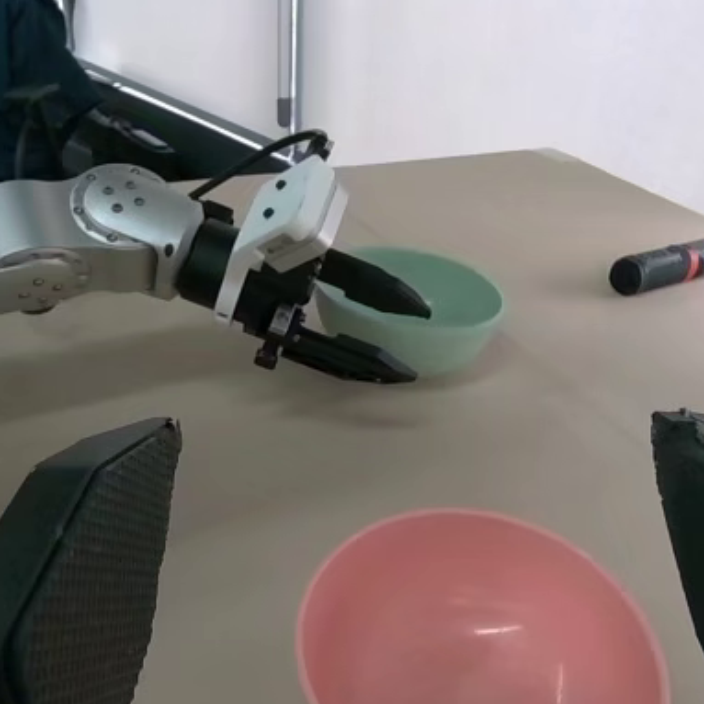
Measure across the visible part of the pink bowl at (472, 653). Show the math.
Real size ≈ 13.5 cm
Opposite edges: (298, 653), (660, 653)
Size in the image = 660 - 298 = 362 px
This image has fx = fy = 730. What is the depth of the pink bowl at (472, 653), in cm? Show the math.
Distance from the camera = focal length × real size / size in the image = 730 × 13.5 / 362 = 27.2 cm
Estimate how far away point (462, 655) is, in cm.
30.4
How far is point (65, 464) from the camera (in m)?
0.077
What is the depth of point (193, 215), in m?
0.387
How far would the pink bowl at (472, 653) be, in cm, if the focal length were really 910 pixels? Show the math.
Distance from the camera = focal length × real size / size in the image = 910 × 13.5 / 362 = 33.9 cm
